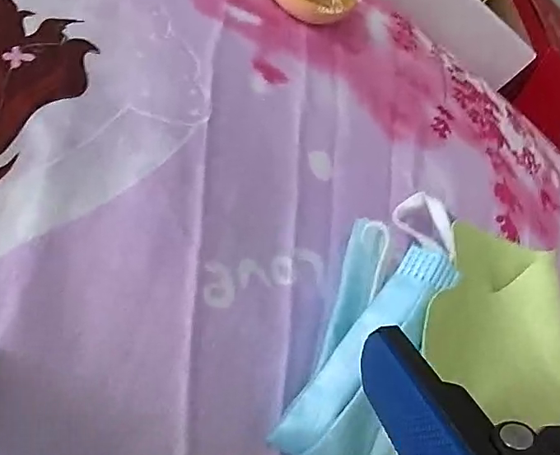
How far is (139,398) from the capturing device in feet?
0.419

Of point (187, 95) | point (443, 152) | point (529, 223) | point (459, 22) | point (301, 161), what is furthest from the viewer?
point (459, 22)

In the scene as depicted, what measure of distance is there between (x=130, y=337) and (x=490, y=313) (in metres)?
0.135

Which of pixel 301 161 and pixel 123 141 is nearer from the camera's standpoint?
pixel 123 141

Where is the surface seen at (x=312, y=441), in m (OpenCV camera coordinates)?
(0.012, 0.062, 0.140)

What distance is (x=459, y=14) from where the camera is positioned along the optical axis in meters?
0.363

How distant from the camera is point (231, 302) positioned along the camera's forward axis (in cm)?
15.7

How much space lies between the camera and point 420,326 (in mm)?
151

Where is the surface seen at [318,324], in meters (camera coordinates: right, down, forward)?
(0.014, 0.033, 0.175)

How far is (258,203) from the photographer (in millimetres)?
182

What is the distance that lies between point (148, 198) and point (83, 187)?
0.021 metres

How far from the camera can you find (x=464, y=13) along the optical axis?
0.362m

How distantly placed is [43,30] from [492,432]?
18.3 cm

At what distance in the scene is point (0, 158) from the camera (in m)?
0.132

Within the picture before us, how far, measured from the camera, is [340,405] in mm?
141

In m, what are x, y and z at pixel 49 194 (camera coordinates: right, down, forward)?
(-0.067, -0.009, 0.137)

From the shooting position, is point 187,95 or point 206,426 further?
point 187,95

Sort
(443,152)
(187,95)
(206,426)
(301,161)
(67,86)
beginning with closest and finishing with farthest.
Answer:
(206,426) → (67,86) → (187,95) → (301,161) → (443,152)

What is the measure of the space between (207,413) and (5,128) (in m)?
0.105

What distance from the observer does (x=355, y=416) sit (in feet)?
0.461

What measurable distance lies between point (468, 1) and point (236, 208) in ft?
0.980

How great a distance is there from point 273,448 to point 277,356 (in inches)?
1.17
